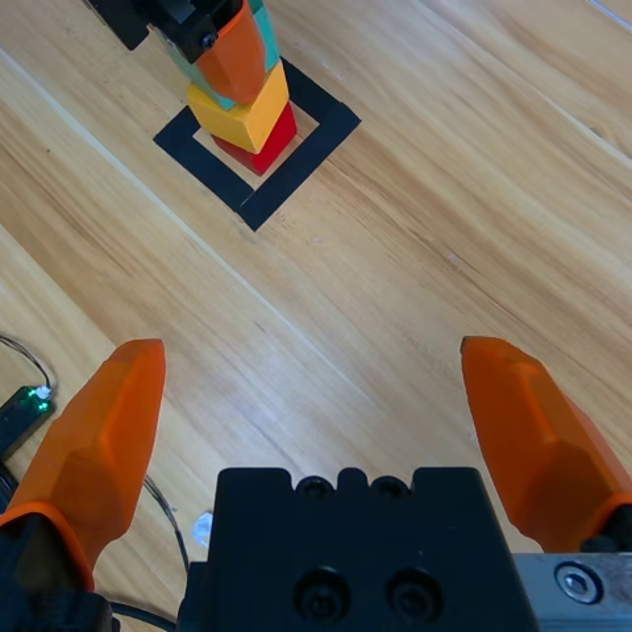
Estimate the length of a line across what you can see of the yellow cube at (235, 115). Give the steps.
Physical size ~ 5.3 cm
Edge pixels: (200, 124), (288, 102)
Size in pixels = sqrt((288 - 200)**2 + (124 - 102)**2) = 91 px
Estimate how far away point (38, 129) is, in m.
0.372
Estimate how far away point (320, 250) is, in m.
0.334
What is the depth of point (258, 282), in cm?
33.7
